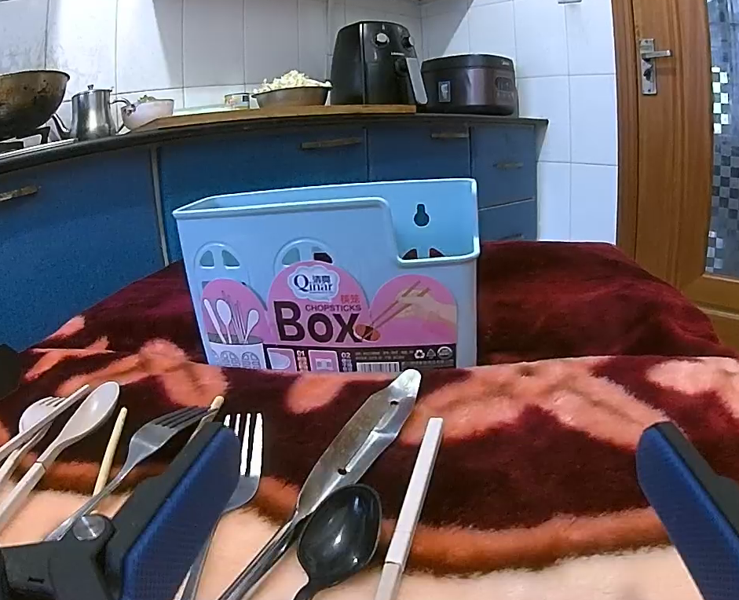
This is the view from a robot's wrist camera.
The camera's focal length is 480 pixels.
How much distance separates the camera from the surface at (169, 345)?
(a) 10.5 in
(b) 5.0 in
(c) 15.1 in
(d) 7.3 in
c
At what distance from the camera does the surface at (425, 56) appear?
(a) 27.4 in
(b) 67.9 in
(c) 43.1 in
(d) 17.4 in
b
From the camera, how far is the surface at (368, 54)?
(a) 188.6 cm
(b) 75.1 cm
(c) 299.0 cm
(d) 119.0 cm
d
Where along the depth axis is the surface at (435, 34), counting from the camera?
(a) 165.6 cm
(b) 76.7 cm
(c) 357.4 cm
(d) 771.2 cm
a
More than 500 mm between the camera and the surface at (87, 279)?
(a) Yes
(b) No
a
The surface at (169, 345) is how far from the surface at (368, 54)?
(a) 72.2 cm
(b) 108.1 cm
b
